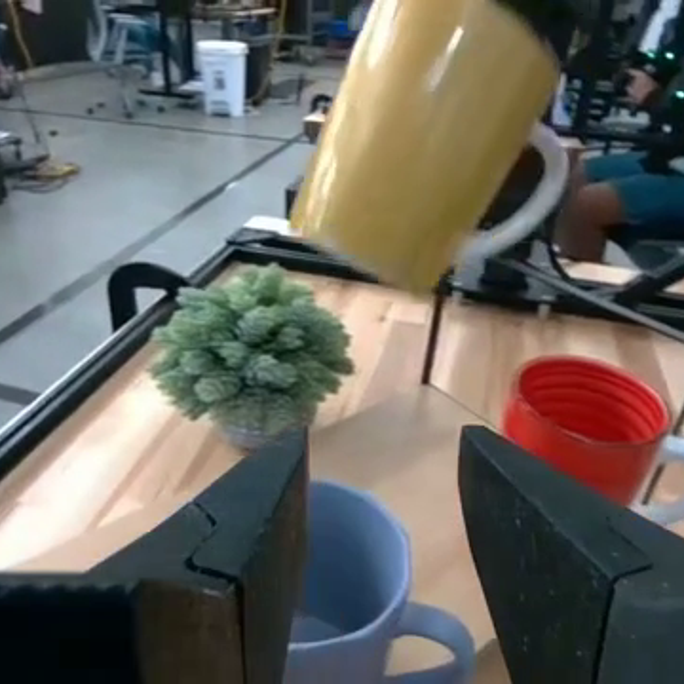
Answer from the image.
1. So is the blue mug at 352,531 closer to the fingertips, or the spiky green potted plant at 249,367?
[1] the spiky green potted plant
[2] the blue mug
2
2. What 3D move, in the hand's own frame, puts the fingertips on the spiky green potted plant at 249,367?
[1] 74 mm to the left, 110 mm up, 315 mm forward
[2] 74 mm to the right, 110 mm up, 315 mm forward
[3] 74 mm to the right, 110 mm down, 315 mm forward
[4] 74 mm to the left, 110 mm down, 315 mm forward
4
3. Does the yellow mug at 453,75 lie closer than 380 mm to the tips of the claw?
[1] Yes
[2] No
1
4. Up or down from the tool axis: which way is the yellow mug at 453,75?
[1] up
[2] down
1
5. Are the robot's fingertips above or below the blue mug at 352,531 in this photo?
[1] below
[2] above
2
